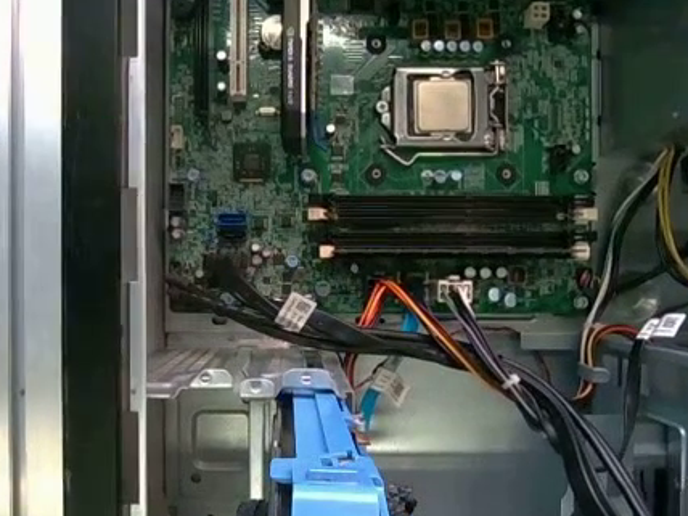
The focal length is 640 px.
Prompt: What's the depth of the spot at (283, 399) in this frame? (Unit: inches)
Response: 8.6

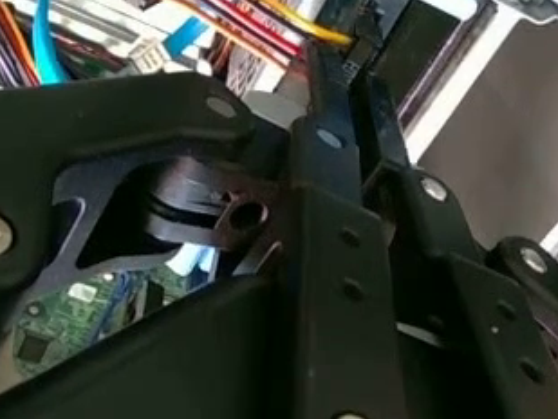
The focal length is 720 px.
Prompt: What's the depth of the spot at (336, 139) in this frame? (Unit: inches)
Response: 4.8

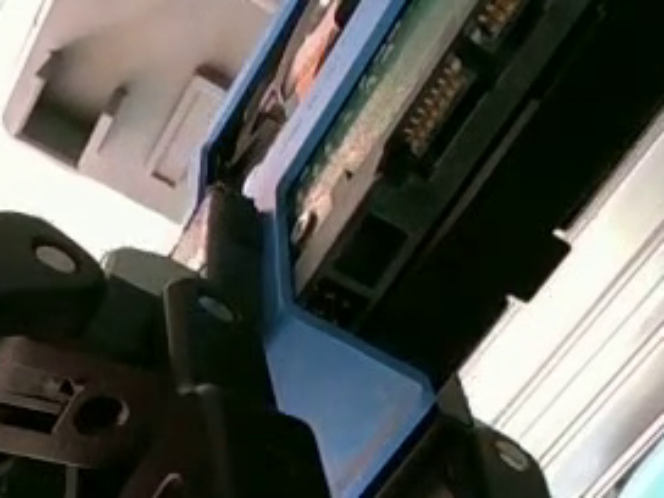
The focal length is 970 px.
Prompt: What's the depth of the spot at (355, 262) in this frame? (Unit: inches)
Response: 5.3

